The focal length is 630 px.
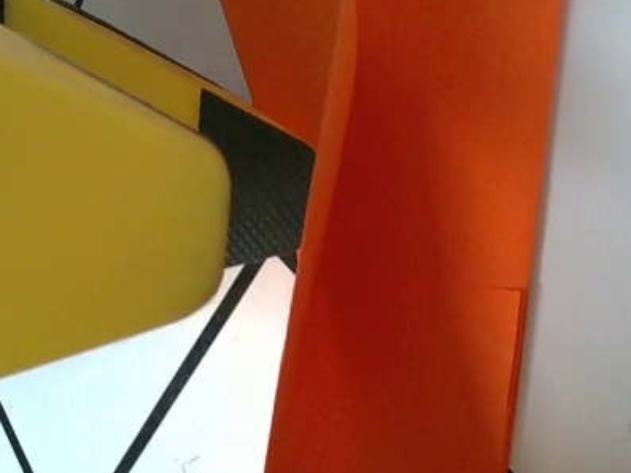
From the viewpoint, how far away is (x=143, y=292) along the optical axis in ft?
0.17

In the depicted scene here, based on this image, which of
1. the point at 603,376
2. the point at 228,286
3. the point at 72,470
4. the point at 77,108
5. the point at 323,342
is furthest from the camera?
the point at 72,470

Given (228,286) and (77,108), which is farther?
(228,286)

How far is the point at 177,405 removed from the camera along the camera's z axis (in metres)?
0.13

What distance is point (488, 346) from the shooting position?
0.09m

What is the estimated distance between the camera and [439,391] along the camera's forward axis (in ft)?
0.30

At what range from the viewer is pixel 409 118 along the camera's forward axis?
0.10 metres

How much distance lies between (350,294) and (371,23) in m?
0.05

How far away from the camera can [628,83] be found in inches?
3.40

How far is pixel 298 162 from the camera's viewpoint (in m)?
0.10

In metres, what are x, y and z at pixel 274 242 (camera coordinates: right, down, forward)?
(-0.007, 0.001, 0.100)

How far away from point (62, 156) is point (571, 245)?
6.8 centimetres

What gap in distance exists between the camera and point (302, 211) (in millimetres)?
99

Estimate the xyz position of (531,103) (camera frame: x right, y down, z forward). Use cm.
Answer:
(3.1, -1.9, 9.2)

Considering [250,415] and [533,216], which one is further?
[250,415]

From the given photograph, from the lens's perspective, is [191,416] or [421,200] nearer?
[421,200]

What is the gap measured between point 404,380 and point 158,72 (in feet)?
0.20

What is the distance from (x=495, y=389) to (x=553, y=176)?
31 millimetres

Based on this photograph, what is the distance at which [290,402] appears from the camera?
0.10 metres

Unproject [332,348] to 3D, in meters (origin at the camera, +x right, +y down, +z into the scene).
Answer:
(0.003, 0.019, 0.103)

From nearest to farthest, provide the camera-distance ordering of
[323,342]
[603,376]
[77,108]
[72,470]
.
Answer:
[77,108]
[603,376]
[323,342]
[72,470]

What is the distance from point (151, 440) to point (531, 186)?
0.10 meters

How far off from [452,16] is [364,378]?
2.30 inches
